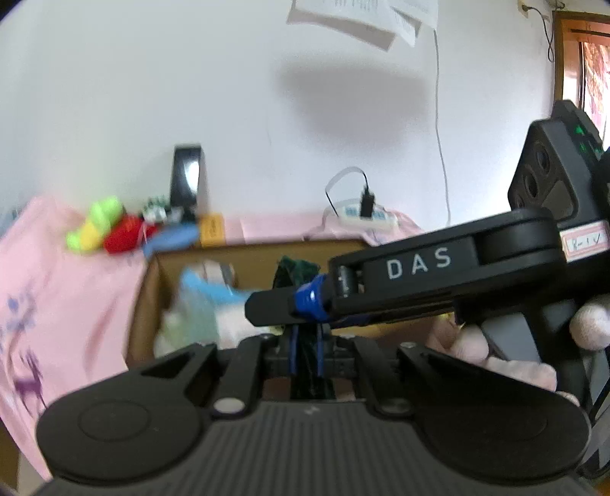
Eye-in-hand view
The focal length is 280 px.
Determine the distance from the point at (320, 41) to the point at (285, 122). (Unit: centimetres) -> 25.5cm
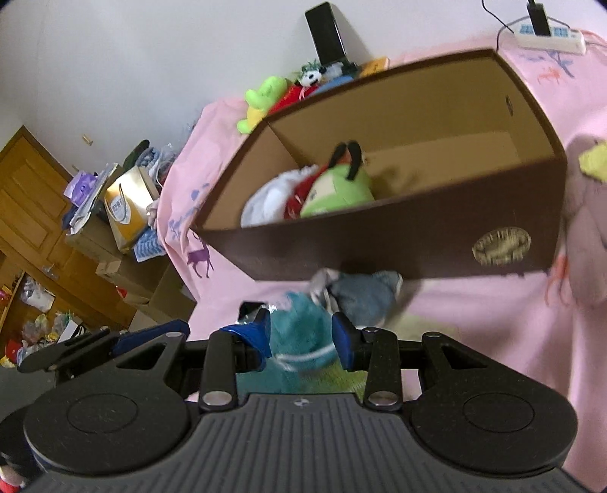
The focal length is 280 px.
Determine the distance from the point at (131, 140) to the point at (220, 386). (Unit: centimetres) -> 142.2cm
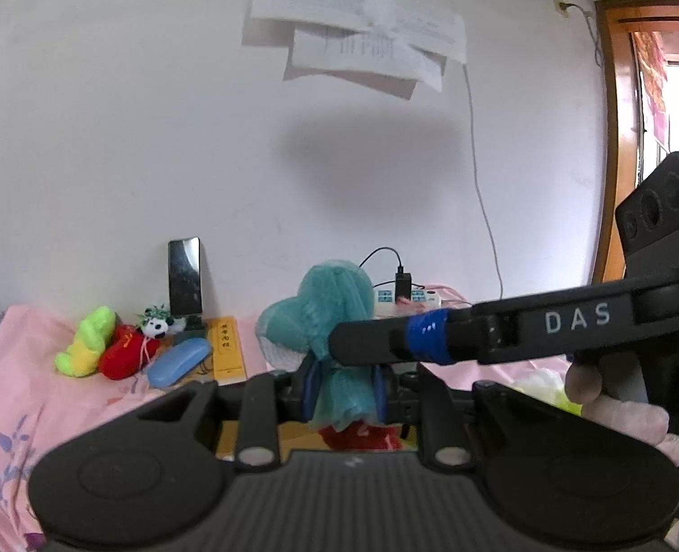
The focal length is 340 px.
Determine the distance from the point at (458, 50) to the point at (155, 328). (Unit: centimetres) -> 94.1cm
